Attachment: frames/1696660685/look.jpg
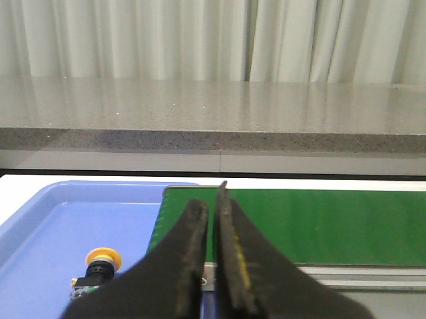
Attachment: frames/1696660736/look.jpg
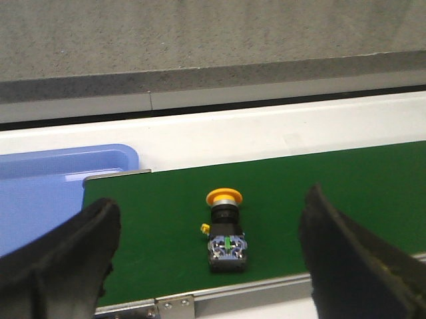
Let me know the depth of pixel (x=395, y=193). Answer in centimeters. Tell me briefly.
The depth of pixel (x=395, y=193) is 37.6 centimeters.

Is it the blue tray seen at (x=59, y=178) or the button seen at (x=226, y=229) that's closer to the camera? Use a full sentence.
From the camera's viewpoint, the closer of the blue tray seen at (x=59, y=178) and the button seen at (x=226, y=229) is the button.

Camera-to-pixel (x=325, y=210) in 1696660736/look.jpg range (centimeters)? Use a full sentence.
The camera sees pixel (x=325, y=210) in 1696660736/look.jpg at a depth of 10.2 centimeters.

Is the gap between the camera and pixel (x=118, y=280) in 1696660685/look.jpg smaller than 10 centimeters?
yes

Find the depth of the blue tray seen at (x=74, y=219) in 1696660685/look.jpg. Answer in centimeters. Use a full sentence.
Relative to the camera, the blue tray seen at (x=74, y=219) in 1696660685/look.jpg sits at a depth of 48.6 centimeters.

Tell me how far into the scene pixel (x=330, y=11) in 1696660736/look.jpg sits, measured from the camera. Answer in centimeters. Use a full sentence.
The image puts pixel (x=330, y=11) in 1696660736/look.jpg at a depth of 65.1 centimeters.

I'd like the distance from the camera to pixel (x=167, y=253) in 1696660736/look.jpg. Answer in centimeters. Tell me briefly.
The camera is separated from pixel (x=167, y=253) in 1696660736/look.jpg by 32.4 centimeters.

